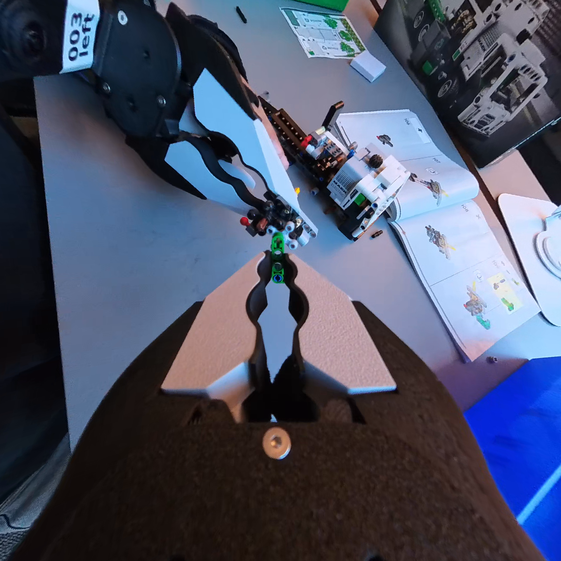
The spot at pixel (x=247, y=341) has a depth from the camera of 3.1 inches.
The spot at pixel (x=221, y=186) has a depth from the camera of 6.7 inches.
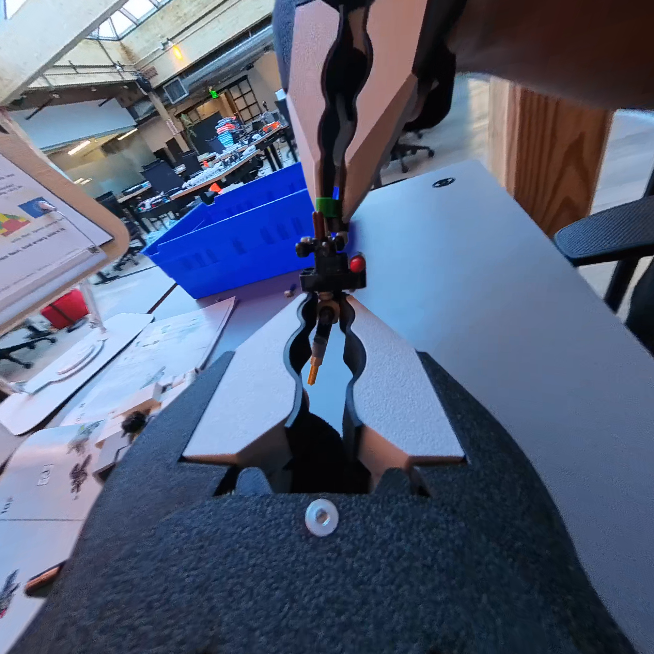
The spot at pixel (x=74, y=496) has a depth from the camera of 8.8 inches.
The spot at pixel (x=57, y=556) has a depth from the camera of 7.8 inches.
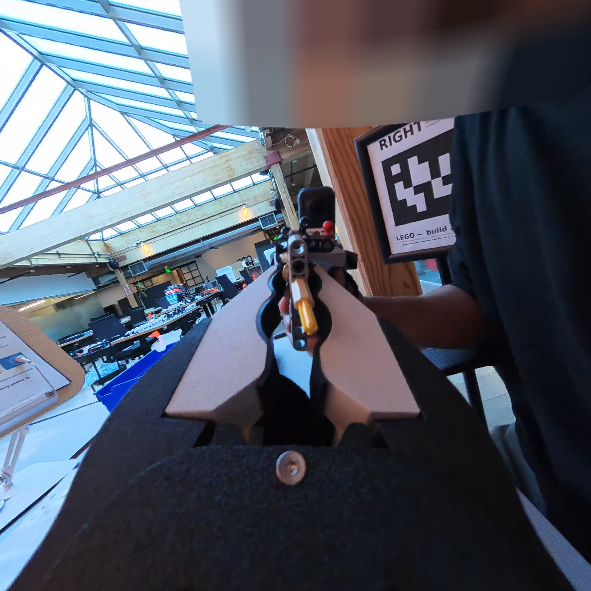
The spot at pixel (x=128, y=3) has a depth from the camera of 132.9 inches.
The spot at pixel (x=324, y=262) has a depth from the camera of 7.6 inches.
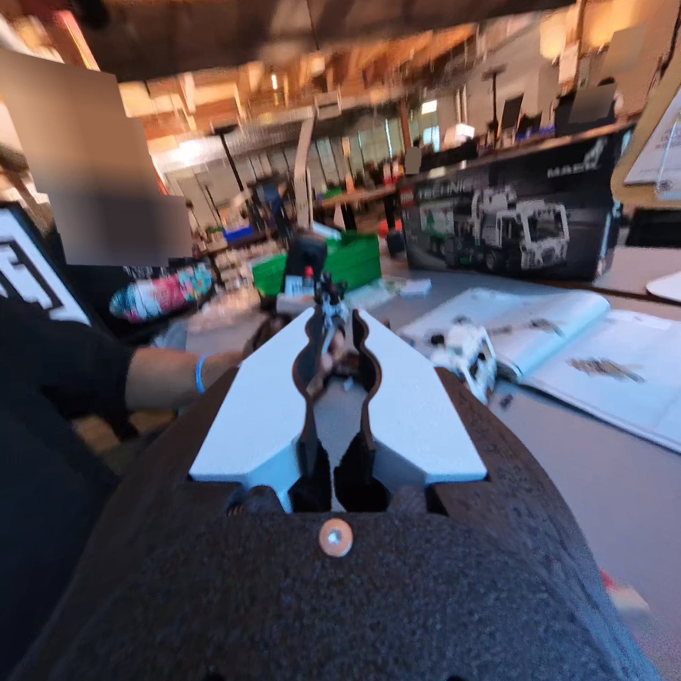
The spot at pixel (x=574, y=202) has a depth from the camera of 15.3 inches.
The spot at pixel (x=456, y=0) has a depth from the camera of 156.1 inches.
